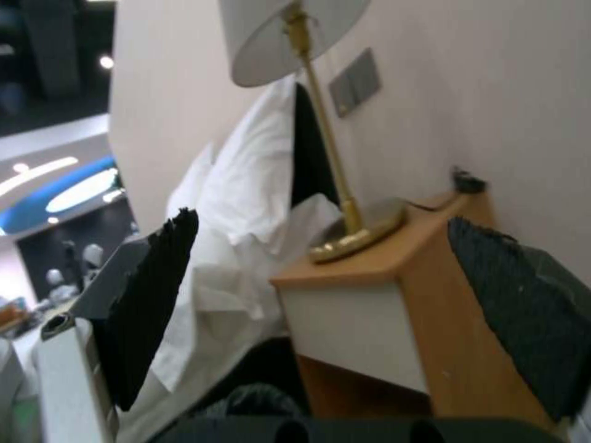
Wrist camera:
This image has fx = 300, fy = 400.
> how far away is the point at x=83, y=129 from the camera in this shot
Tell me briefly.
470.5 centimetres from the camera.
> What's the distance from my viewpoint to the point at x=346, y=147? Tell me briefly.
I'd say 95.6 centimetres.
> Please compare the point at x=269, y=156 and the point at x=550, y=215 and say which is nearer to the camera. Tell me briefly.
The closer one is the point at x=550, y=215.
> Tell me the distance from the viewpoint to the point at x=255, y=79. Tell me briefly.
It's about 69.9 centimetres away.
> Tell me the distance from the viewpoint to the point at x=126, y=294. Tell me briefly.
Roughly 7.7 centimetres.
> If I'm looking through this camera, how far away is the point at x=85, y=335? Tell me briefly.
About 6.7 centimetres.
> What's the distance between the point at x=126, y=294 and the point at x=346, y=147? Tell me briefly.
roughly 92.3 centimetres
